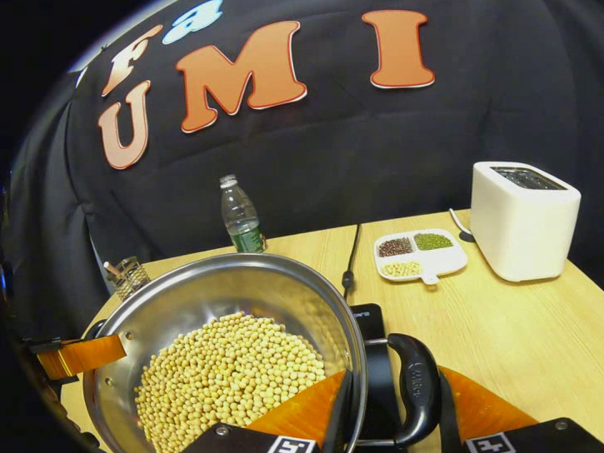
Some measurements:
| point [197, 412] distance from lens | 0.162 m. |
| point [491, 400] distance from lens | 0.066 m. |
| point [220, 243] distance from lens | 0.819 m. |
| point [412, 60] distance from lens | 0.497 m. |
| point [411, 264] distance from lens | 0.413 m. |
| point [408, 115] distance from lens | 0.567 m. |
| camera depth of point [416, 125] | 0.574 m. |
